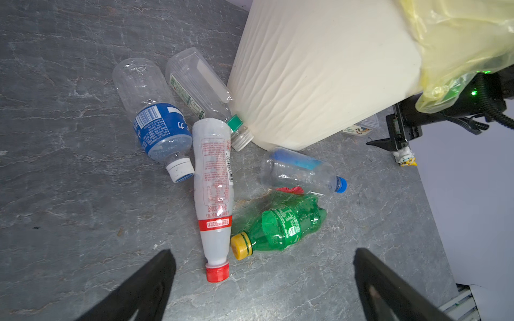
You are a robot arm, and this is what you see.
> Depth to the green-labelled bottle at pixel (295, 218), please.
27.2 centimetres.
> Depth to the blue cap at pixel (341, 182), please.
36.3 centimetres.
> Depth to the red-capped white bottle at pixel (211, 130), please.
25.3 centimetres.
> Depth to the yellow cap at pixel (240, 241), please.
24.4 centimetres.
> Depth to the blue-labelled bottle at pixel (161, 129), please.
22.3 centimetres.
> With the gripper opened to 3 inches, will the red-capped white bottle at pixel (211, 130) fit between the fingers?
Yes.
